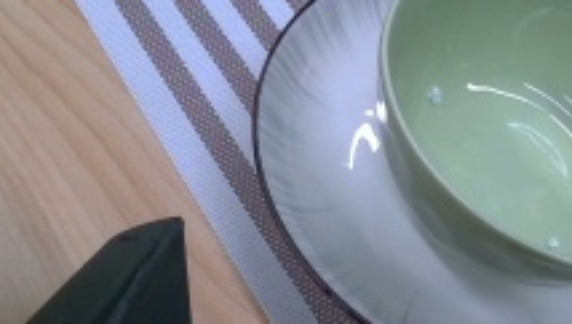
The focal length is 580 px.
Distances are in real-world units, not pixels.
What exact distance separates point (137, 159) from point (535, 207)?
6.33 inches

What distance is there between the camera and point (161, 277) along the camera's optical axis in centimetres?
8.5

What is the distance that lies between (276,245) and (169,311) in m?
0.132

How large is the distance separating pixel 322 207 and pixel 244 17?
0.104 m

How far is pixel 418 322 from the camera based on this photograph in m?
0.190

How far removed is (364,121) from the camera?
9.56 inches

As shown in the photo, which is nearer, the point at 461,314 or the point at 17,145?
the point at 461,314

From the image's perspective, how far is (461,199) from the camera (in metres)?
0.150

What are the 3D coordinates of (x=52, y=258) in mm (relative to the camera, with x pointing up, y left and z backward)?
(-35, 83, -213)

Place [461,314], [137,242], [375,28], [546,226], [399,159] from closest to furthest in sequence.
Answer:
[137,242] < [399,159] < [461,314] < [546,226] < [375,28]

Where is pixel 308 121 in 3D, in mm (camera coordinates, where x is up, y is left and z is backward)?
(15, -10, -232)

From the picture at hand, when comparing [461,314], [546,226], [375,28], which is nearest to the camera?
[461,314]

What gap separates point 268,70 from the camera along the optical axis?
218 mm

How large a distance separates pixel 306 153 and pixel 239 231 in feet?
0.128

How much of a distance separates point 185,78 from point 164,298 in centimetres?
17.7

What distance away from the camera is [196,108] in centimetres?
24.7

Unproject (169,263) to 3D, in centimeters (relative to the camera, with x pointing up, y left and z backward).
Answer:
(-1.6, 1.7, -8.9)

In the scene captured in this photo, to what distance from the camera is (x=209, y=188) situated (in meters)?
0.229

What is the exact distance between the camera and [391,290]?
0.661 feet

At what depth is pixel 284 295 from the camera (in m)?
0.209

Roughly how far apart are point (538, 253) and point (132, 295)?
0.109 metres

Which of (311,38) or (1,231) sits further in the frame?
(311,38)

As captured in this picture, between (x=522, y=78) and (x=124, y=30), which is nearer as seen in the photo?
(x=522, y=78)
